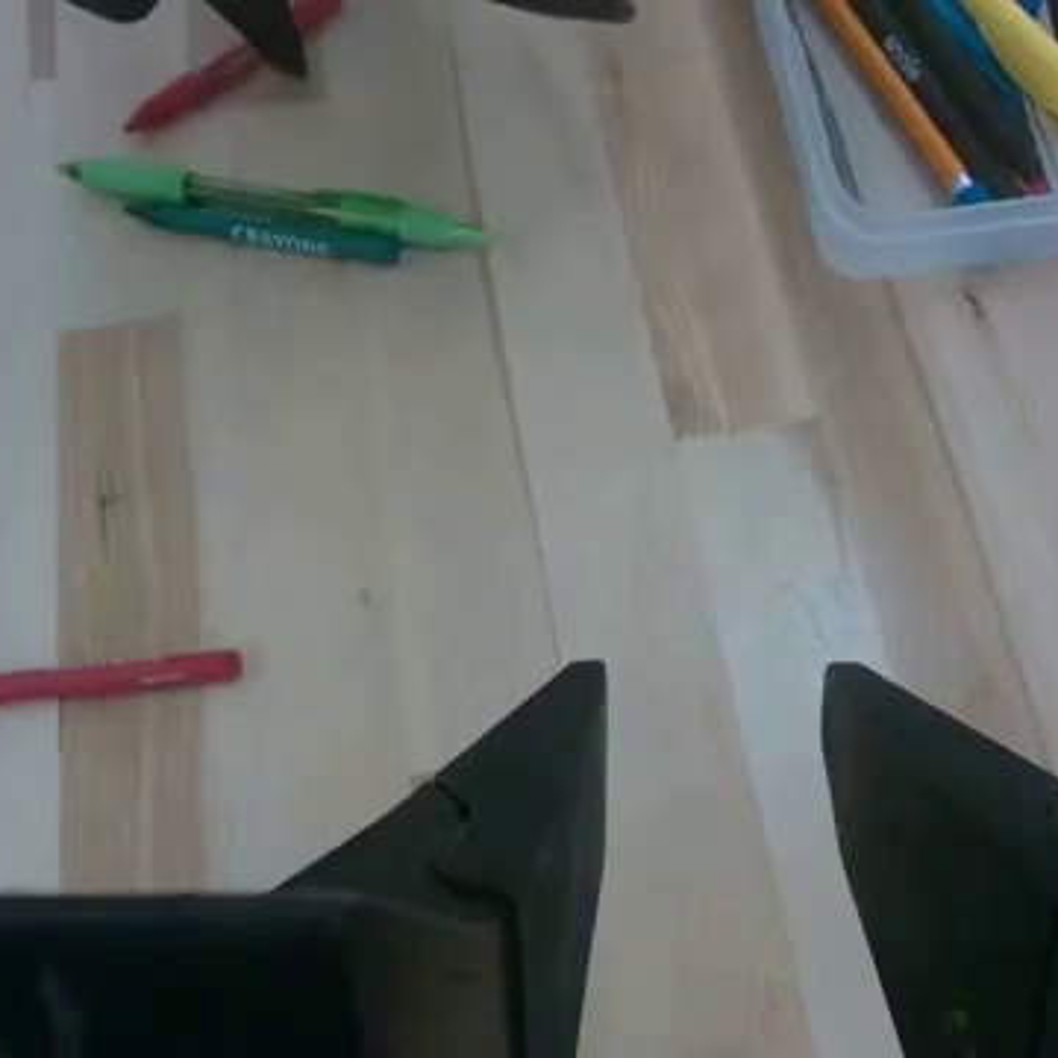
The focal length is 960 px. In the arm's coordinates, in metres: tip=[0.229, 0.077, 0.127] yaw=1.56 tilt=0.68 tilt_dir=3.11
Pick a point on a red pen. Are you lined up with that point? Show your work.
Red pen: at (189, 671)
Where the gripper would land if lowered vertically: (659, 787)
Error right in the image ≈ -0.124 m
Error up in the image ≈ 0.030 m
Image right, in the arm's axes = (cos(yaw), sin(yaw)) = (cos(1.56), sin(1.56)) = (0.011, 1.000)
Image up, in the arm's axes = (-sin(yaw), cos(yaw)) = (-1.000, 0.011)
Move = error right * image right + error up * image up = -0.124 * (0.011, 1.000) + 0.030 * (-1.000, 0.011) = (-0.031, -0.124) m
New position = tip + move = (0.229, 0.077) + (-0.031, -0.124) = (0.198, -0.047) m
Distance to move = sqrt((-0.031)^2 + (-0.124)^2) = 0.128 m
Lined up (within 0.02 m)? 0.128 >= 0.02, so no
